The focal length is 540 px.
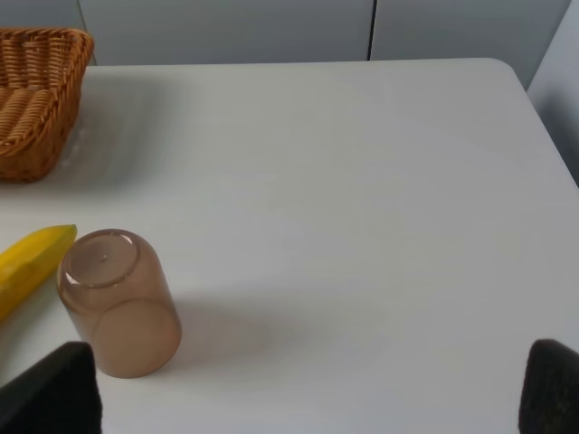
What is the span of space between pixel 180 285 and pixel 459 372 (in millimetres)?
223

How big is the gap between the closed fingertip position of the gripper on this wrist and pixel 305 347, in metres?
0.29

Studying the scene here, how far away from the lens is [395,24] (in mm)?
731

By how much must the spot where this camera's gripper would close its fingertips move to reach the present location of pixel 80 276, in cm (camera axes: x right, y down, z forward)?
(-13.0, 0.3, 21.1)

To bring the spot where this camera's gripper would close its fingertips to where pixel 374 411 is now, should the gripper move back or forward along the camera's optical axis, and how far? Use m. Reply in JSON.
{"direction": "forward", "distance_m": 0.254}

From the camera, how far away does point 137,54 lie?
76.6 centimetres

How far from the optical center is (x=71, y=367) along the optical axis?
0.10 meters

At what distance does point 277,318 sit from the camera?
16.63 inches

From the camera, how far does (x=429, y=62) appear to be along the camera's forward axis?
2.163ft

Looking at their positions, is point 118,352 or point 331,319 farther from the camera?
point 331,319

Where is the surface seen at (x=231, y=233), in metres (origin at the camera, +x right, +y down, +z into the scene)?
(-0.050, 0.011, 0.481)

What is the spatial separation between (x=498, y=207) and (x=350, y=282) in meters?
0.16

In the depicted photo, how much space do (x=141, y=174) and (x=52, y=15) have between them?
1.135 ft

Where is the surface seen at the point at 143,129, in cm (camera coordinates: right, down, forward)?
(-15.2, -9.6, 57.6)

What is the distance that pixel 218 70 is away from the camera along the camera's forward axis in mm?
650

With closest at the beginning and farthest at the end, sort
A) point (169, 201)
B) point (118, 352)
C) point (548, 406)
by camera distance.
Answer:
point (548, 406)
point (118, 352)
point (169, 201)

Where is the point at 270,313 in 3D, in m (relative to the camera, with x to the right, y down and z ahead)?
(-0.014, 0.072, 0.425)

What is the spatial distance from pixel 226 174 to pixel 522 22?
475 millimetres

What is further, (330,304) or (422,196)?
(422,196)

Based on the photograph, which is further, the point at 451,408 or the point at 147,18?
the point at 147,18

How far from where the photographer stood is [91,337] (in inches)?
13.87

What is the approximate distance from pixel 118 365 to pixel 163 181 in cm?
20.2

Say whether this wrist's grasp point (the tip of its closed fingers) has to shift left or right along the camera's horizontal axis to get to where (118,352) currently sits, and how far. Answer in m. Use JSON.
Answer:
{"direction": "left", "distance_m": 0.117}

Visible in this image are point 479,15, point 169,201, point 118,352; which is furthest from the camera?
point 479,15

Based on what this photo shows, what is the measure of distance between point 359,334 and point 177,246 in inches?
6.79

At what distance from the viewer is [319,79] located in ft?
2.09

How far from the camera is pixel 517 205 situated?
503mm
